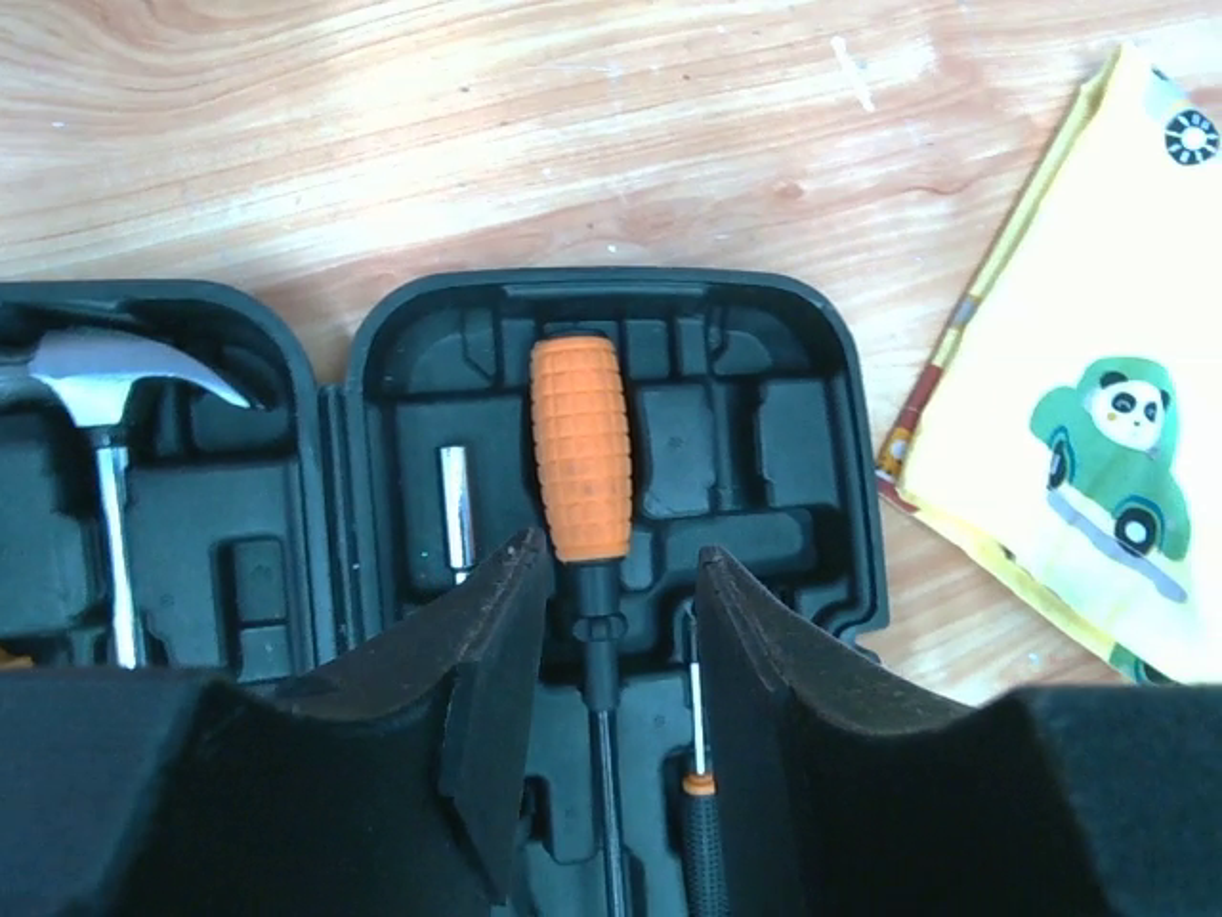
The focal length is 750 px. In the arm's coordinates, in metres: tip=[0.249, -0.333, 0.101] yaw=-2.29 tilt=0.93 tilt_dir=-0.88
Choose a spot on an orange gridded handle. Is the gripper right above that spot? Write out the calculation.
Orange gridded handle: pixel (583, 457)
Going straight down, the gripper lands at: (579, 540)
Offset right in the image ≈ 0.001 m
Offset up in the image ≈ 0.022 m
Image right, in the arm's axes = (cos(yaw), sin(yaw)) = (cos(-2.29), sin(-2.29)) = (-0.659, -0.752)
Image up, in the arm's axes = (-sin(yaw), cos(yaw)) = (0.752, -0.659)
Move = offset right × image right + offset up × image up = 0.001 × (-0.659, -0.752) + 0.022 × (0.752, -0.659) = (0.016, -0.015) m
Target = tip + move = (0.249, -0.333) + (0.016, -0.015) = (0.265, -0.348) m
Distance to move = √(0.016² + (-0.015)²) = 0.022 m
Lined up (within 0.02 m)? 0.022 ≥ 0.02, so no
